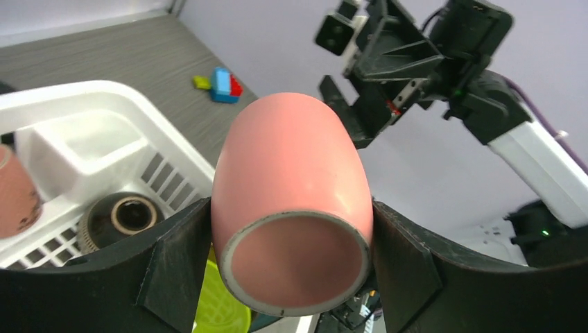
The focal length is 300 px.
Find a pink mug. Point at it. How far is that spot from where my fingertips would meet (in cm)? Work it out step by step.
Where the fingertips would meet: at (287, 204), depth ≈ 14.9 cm
Pink mug: at (290, 201), depth ≈ 10.5 cm
Forward = object depth - fingertip depth = 10.5 - 14.9 = -4.4 cm
Right of the fingertips ≈ 0.2 cm
Down from the fingertips ≈ -0.6 cm
Straight-line distance = √(forward² + right² + down²) = √((-4.4)² + 0.2² + (-0.6)²) = 4.4 cm
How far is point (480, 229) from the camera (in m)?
0.510
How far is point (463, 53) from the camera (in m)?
0.325
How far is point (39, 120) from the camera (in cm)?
33.7
